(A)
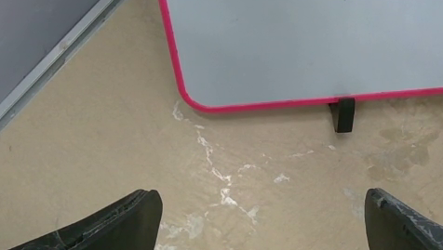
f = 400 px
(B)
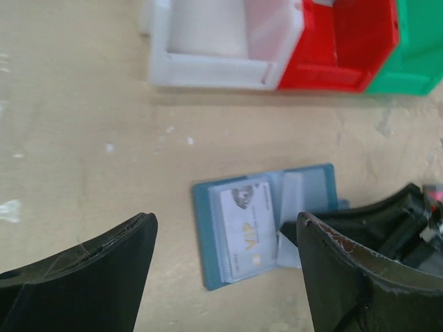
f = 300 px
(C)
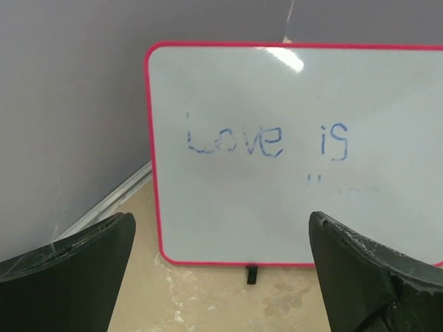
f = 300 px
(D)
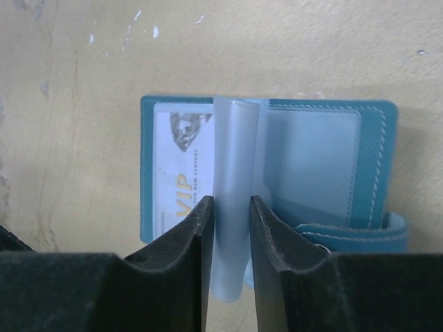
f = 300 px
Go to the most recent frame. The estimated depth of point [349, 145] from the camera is 117 mm.
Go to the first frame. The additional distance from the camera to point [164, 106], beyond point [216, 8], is 72 mm.
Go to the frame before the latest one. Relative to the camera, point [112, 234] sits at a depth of 122 mm.
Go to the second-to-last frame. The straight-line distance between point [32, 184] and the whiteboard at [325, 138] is 376 mm.
